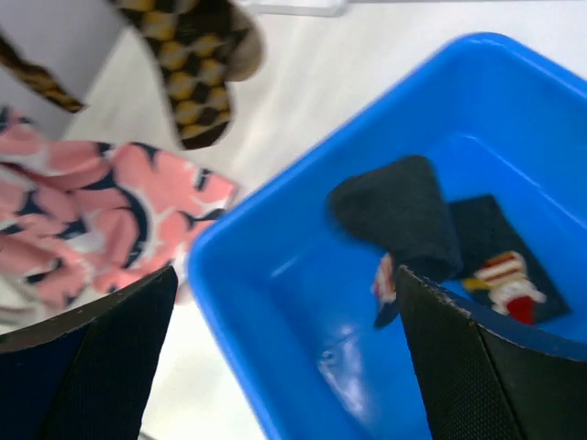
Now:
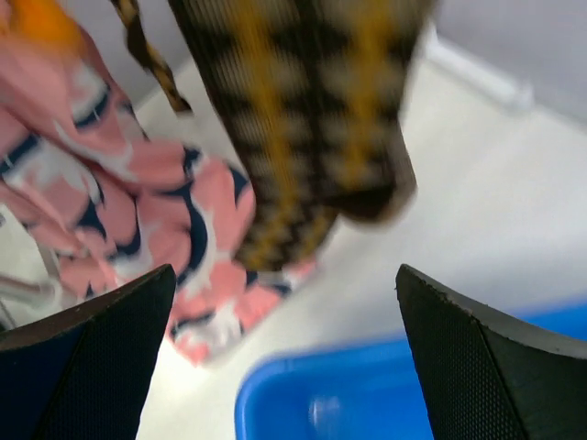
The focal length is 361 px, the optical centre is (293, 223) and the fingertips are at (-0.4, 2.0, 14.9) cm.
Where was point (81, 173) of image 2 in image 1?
[10, 178]
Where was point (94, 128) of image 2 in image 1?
[3, 134]
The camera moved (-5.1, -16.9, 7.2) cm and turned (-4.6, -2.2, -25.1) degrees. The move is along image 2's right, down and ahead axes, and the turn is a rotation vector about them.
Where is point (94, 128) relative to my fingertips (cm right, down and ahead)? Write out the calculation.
Match in image 1: (3, 134)
Lens distortion: small
Without the rotation = (3, 134) rotated by (4.6, 2.2, 25.1) degrees = (86, -8)
Parallax in y = -8 - 128 = -136 px
Pixels from centre = -8 - 223 = -231 px
Depth = (focal length × move down - pixels from centre × move ahead) / parallax = (361 × (-16.9) - (-231) × 7.2) / (-136) = (-6100.9 - (-1663.2)) / (-136) = -4437.7 / (-136) = 32.6 cm
Right of the camera ≈ -18.2 cm
Down from the camera ≈ -8.6 cm
From the fingertips = (right, down, depth) - fingertips = (-18.2, -8.6, 32.6) - (-0.4, 2.0, 14.9) = (-17.8, -10.6, 17.7) cm
Between the fingers? no
